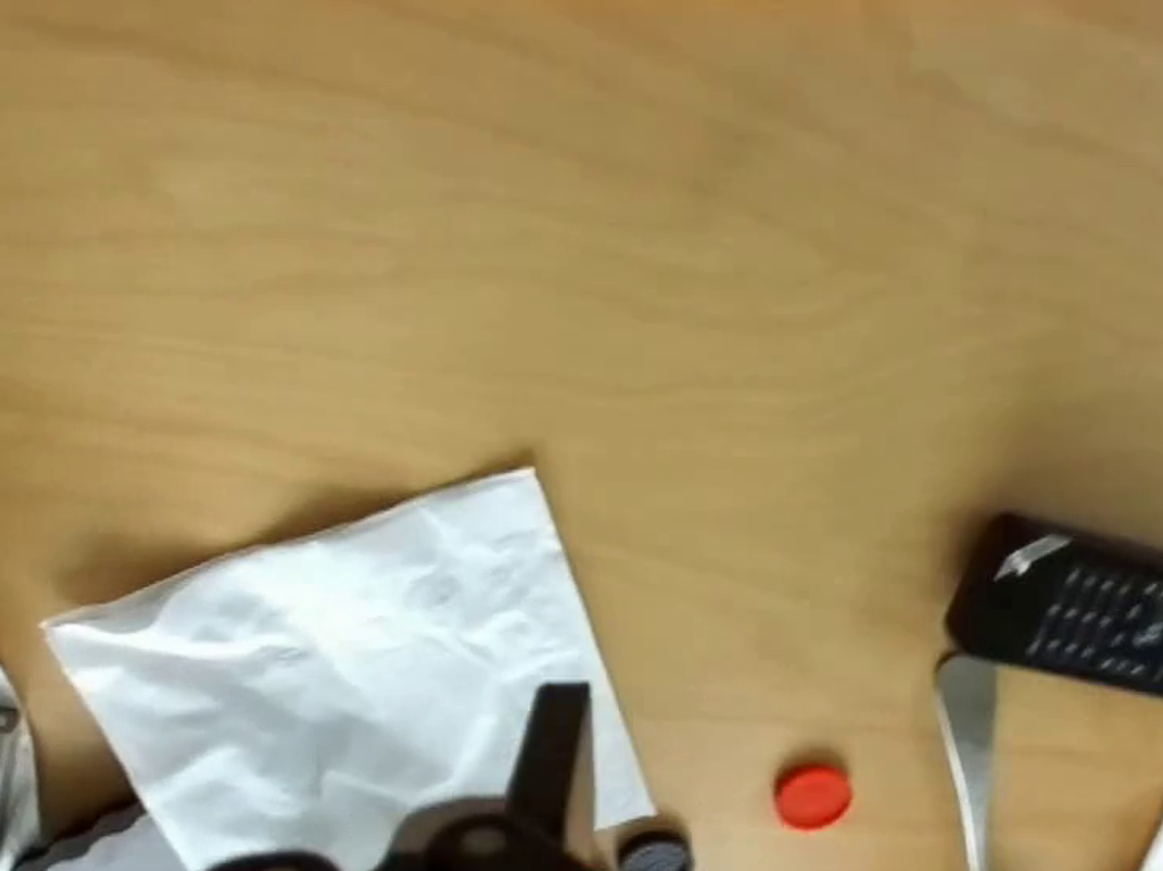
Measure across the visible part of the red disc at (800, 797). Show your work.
True span ≈ 3.3 cm
Endpoints: (773, 809), (849, 778)
Span in the image = √((849 − 773)² + (809 − 778)²) = 82 px
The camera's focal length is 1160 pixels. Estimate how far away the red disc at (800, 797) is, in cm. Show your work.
Distance from the camera = focal length × true span ÷ span in the image = 1160 × 3.3 ÷ 82 = 46.7 cm
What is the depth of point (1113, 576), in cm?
41.6
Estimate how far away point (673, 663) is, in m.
0.43
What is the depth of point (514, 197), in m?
0.34
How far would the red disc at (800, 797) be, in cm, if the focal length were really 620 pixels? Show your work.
Distance from the camera = focal length × true span ÷ span in the image = 620 × 3.3 ÷ 82 = 25.0 cm
